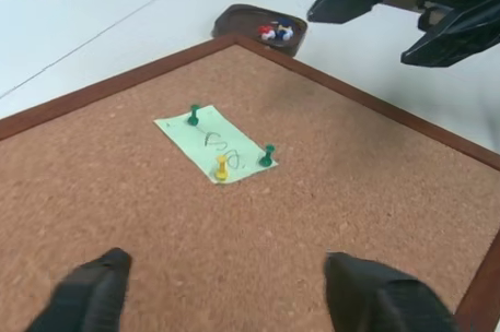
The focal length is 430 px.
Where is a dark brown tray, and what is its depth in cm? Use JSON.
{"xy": [242, 19], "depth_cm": 46.7}
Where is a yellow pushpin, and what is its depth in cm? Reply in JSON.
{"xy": [220, 173], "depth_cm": 26.5}
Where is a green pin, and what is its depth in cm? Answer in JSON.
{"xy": [267, 161], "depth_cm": 28.0}
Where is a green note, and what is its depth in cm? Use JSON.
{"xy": [210, 139], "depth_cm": 29.7}
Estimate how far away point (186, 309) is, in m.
0.200
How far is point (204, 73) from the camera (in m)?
0.366
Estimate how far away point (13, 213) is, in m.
0.232
